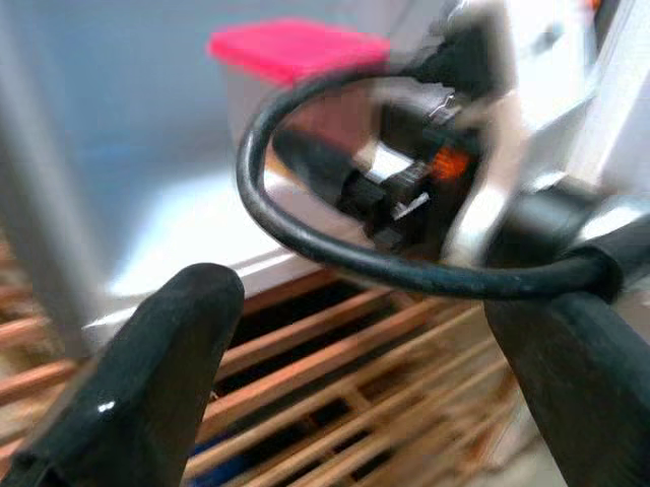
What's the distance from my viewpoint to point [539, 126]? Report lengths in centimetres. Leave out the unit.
12.0
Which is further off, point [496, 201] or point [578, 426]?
point [496, 201]
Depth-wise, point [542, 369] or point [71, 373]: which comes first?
point [542, 369]
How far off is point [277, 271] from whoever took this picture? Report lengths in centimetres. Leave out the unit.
29.2
